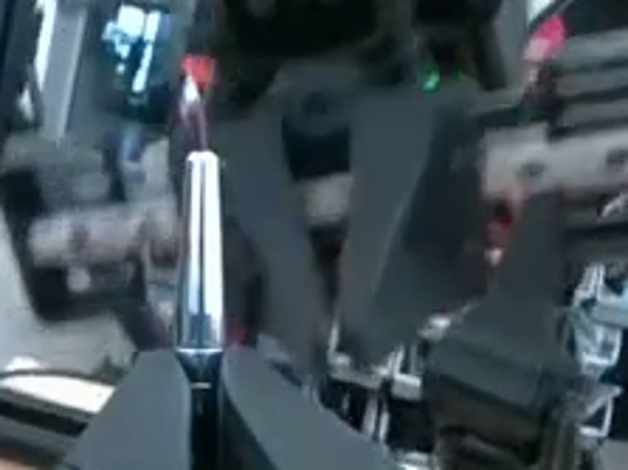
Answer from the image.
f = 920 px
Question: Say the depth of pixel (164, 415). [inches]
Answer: 3.2 inches

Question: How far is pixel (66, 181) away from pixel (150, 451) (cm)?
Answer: 18.9 centimeters

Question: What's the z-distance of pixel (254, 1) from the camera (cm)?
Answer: 22.3 centimeters

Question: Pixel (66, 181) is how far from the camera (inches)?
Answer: 9.9 inches

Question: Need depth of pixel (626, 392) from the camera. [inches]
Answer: 86.6 inches

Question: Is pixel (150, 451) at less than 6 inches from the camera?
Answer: Yes

